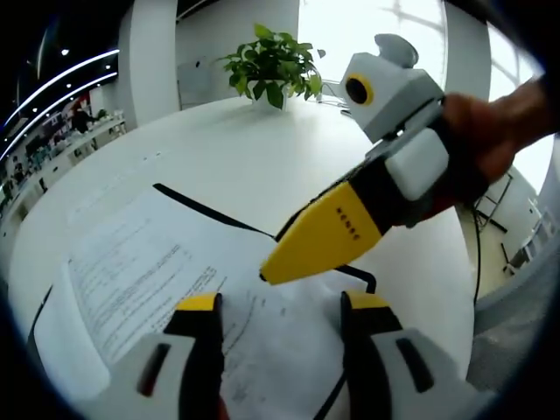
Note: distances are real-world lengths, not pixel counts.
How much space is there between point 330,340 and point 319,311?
0.023m

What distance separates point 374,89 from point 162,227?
23.3cm

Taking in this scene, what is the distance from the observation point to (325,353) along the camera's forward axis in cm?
8.7

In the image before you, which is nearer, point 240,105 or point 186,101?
point 240,105

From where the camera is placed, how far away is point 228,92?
2.291m

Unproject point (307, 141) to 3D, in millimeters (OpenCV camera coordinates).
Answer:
(56, -150, 379)

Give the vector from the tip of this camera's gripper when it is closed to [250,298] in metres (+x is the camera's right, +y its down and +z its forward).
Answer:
(-0.026, 0.004, 0.003)

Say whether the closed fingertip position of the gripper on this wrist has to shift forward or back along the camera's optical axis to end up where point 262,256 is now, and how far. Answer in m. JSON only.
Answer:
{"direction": "forward", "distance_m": 0.031}

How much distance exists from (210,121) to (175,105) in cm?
247.7

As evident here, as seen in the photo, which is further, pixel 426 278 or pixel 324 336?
pixel 426 278

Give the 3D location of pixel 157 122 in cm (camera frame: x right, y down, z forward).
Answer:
(-60.4, -42.7, 66.5)

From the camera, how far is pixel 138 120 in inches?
66.80

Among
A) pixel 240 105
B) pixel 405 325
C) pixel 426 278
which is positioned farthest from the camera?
pixel 240 105

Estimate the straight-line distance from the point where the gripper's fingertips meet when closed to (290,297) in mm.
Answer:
5

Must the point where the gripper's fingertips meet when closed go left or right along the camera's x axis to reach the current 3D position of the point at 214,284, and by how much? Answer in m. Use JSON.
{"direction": "left", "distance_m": 0.054}

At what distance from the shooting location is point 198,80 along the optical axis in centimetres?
227.5

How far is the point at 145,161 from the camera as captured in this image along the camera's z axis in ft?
1.039

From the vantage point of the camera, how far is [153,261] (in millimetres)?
136

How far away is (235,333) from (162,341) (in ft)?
0.199

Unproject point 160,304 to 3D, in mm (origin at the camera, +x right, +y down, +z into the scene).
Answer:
(-94, 73, 106)

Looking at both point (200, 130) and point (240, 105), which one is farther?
point (240, 105)

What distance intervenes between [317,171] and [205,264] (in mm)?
212

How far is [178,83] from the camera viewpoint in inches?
93.27

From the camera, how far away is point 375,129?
126 millimetres

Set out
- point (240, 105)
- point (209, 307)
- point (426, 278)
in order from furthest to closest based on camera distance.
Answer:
point (240, 105) → point (426, 278) → point (209, 307)

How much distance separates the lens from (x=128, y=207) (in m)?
0.194

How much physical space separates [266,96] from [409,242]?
23.72 inches
